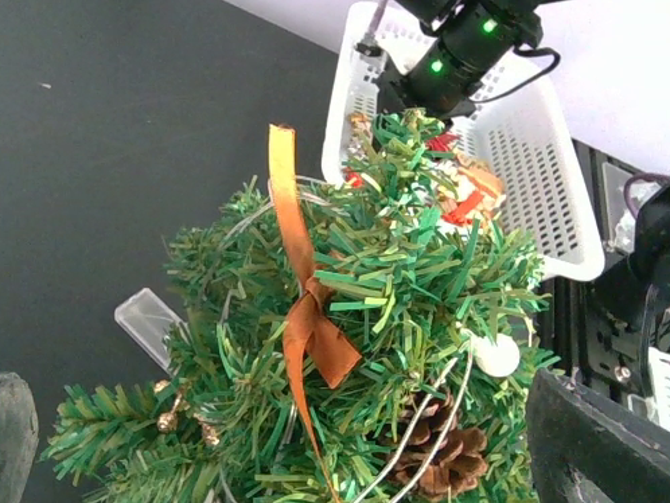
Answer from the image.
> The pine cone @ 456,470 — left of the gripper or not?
no
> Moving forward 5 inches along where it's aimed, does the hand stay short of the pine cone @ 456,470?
no
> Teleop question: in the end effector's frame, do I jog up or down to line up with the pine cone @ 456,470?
down
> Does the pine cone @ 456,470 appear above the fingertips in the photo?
no
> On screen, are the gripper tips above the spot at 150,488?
yes
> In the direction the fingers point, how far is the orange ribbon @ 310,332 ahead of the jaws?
66 millimeters
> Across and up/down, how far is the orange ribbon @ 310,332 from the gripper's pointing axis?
right 8 millimeters and down 34 millimeters
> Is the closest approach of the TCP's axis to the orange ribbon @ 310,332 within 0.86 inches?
no
